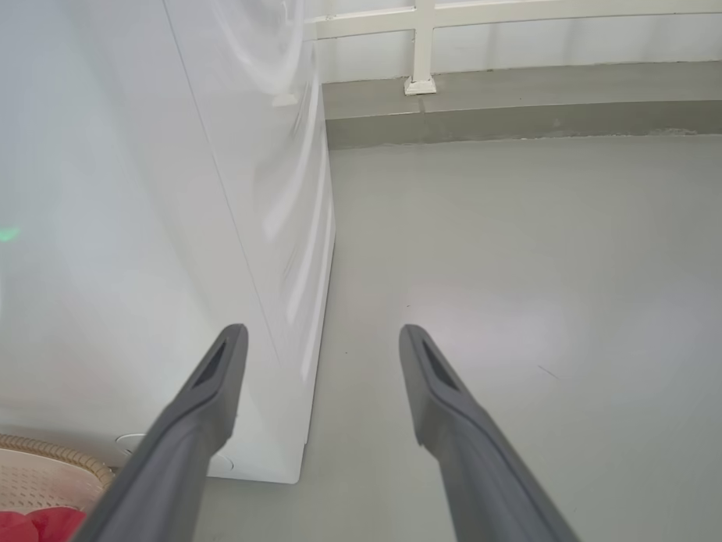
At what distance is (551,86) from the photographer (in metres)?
0.914

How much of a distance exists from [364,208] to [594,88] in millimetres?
603

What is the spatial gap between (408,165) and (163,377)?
710 millimetres

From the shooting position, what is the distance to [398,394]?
463mm

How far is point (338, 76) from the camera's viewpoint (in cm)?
99.6

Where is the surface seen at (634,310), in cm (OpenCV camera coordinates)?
(35.6, 5.2, 53.6)

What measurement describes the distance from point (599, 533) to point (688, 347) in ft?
0.872

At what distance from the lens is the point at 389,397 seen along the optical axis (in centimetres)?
46.1

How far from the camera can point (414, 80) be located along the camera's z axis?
92.4 centimetres

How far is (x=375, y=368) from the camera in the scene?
491 mm

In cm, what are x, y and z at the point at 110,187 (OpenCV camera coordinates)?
(-9.2, -3.1, 12.9)

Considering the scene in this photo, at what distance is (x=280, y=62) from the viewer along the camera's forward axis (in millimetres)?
286

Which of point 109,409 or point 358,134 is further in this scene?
point 358,134

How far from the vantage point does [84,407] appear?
0.876 feet

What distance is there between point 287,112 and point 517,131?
2.354 feet

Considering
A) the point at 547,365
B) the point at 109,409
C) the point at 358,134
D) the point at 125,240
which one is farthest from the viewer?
the point at 358,134

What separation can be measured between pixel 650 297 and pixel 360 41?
2.662 feet

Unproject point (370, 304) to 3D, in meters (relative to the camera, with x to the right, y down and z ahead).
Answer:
(0.013, 0.049, 0.568)

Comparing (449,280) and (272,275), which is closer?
(272,275)

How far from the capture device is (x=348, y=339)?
0.527 m

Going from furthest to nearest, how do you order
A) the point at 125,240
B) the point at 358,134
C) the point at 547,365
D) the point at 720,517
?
1. the point at 358,134
2. the point at 547,365
3. the point at 720,517
4. the point at 125,240

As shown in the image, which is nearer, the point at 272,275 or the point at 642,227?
the point at 272,275

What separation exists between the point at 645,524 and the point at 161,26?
20.11 inches
